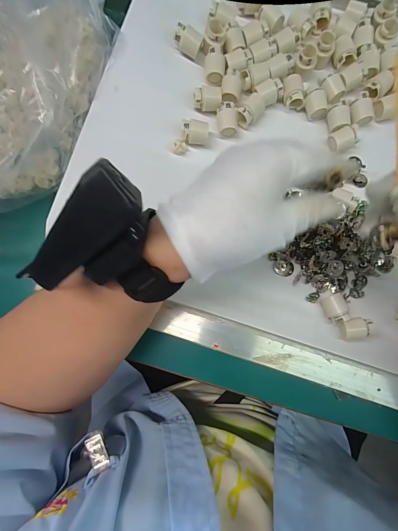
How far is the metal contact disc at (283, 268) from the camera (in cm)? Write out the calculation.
Edge pixels: (273, 268), (294, 268)
Real span ~ 2.1 cm
Span in pixels = 294 - 273 = 21 px
Focal length ~ 270 px
Depth = focal length * real span / span in pixels = 270 * 2.1 / 21 = 27.0 cm
